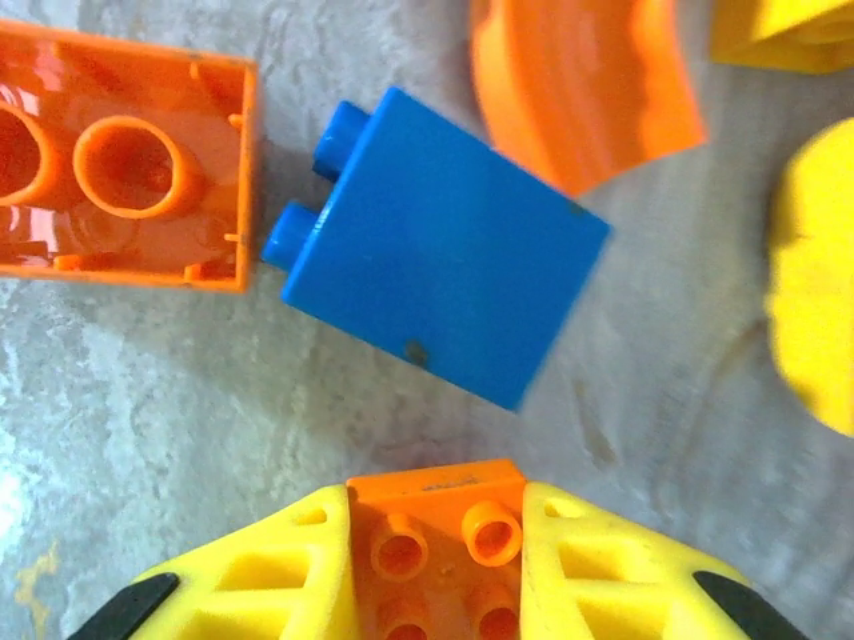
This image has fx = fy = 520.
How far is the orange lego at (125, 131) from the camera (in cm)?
6.7
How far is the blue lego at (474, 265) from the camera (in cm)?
7.5
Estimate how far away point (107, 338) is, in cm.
9.2
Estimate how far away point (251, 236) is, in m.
0.079
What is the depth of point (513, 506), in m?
0.086
